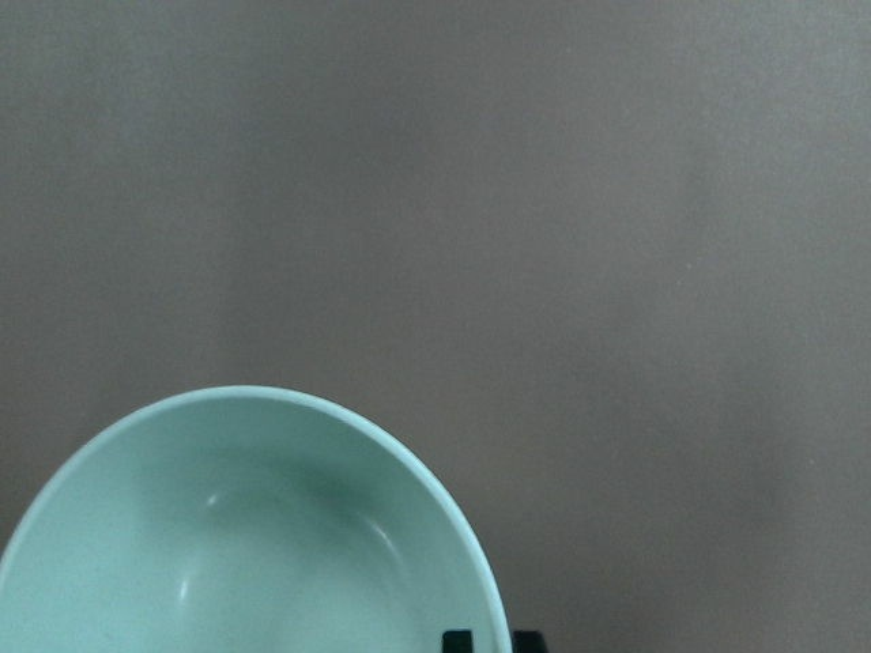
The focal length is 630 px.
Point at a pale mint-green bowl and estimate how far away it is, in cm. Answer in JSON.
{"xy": [242, 517], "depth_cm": 19.4}
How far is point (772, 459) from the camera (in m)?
0.184
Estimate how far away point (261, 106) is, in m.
0.229
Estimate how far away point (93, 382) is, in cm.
22.9
